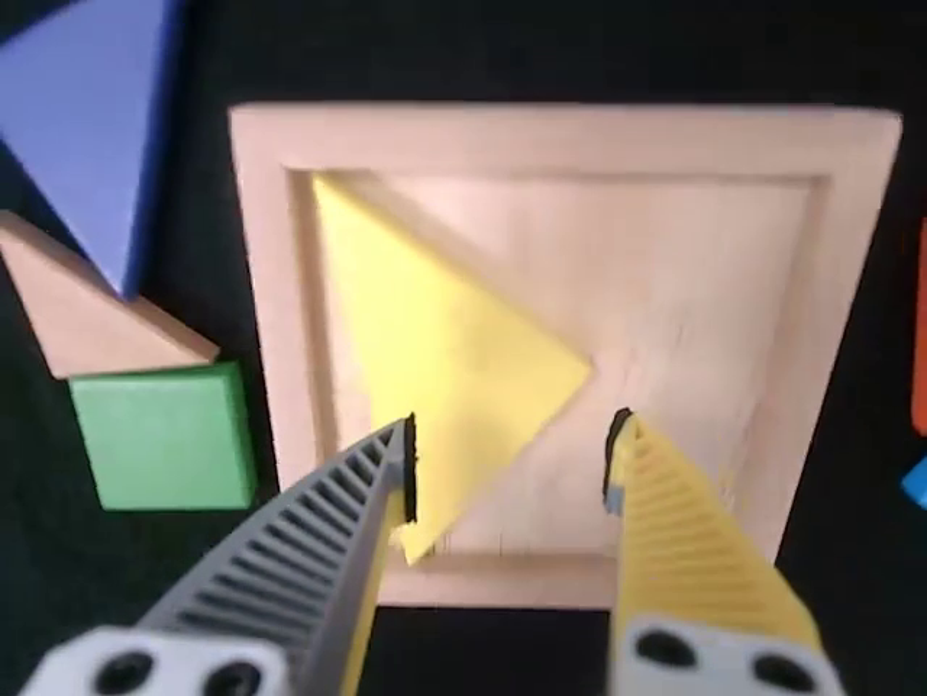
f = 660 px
Which side of the blue triangle @ [84, 73] would I tap, left or right as seen in the image, to move it farther from the yellow triangle @ [449, 354]? Answer: right
If the arm slides the yellow triangle @ [449, 354] to the left in the image, does that move it toward or away from the green square @ [165, 434]? Answer: toward
If the camera had to face away from the blue triangle @ [84, 73], which way would it rotate, right or left? Answer: right
When a scanner sweeps this picture from top to bottom, does it reach the tan triangle @ [91, 332] later than the blue triangle @ [84, 73]? Answer: yes
